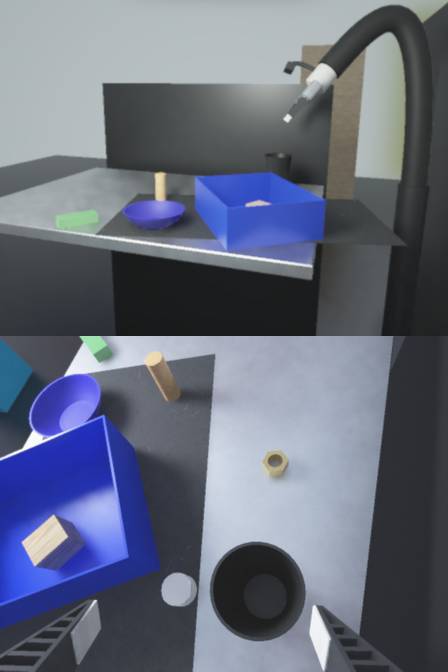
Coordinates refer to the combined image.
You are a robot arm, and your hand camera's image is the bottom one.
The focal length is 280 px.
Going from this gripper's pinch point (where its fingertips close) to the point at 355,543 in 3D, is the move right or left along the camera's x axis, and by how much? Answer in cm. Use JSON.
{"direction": "right", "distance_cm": 17.2}

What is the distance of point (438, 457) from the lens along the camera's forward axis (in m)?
0.40

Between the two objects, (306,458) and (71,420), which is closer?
(306,458)

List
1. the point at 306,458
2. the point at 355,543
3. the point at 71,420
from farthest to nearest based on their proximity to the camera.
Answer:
the point at 71,420
the point at 306,458
the point at 355,543

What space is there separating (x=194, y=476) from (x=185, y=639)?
0.23 meters

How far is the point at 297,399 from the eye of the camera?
43.9 cm

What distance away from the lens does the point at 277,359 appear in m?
0.48

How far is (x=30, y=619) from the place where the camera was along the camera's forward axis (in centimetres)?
39.5

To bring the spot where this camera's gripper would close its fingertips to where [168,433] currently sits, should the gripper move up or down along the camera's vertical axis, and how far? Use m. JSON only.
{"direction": "up", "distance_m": 0.171}

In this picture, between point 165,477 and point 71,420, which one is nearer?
point 165,477

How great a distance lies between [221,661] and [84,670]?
0.18 m

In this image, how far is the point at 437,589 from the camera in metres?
0.33

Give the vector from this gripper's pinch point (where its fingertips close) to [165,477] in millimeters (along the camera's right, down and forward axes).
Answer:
(-83, -95, 305)

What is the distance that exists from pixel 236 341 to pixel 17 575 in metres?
0.54

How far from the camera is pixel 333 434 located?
15.91 inches

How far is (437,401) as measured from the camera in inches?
17.31

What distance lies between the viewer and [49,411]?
1.712 feet

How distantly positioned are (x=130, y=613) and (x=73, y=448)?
10.22 inches

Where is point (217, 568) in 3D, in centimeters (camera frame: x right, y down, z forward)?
(-0.6, 5.9, 25.4)

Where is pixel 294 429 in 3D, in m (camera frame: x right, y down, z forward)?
(0.107, -0.113, 0.421)

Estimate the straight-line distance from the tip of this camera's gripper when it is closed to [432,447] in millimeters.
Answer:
466

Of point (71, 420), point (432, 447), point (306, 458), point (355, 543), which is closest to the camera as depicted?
point (355, 543)

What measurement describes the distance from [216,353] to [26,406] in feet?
6.31

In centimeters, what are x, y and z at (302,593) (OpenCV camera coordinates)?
(6.6, 7.5, 23.2)

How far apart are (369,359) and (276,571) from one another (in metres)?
0.37

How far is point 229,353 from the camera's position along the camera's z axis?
0.51m
